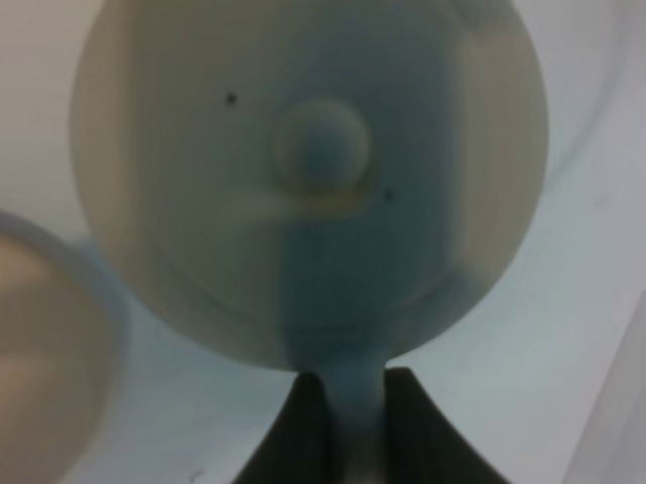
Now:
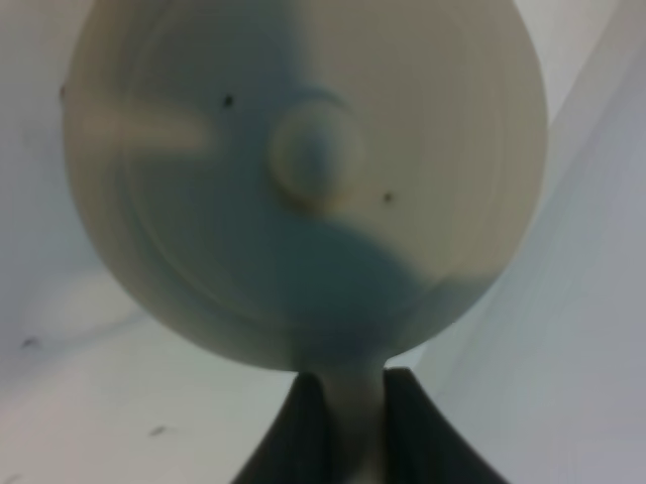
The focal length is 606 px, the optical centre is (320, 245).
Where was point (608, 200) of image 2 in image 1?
out of view
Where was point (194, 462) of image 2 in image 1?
hidden
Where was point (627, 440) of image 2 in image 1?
out of view
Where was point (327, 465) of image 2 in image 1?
on the gripper
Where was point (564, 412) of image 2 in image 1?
out of view
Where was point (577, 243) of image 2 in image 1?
out of view
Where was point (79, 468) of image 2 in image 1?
hidden
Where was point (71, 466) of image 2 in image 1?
hidden
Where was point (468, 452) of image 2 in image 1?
on the gripper
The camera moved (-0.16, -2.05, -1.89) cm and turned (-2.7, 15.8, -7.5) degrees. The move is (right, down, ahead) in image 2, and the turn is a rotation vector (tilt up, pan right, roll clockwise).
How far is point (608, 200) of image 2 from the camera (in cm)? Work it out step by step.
In image 1: out of view, so can't triangulate
Estimated depth ≈ 35.7 cm
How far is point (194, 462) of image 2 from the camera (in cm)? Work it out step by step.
In image 1: hidden, so can't triangulate
Estimated depth ≈ 29.6 cm
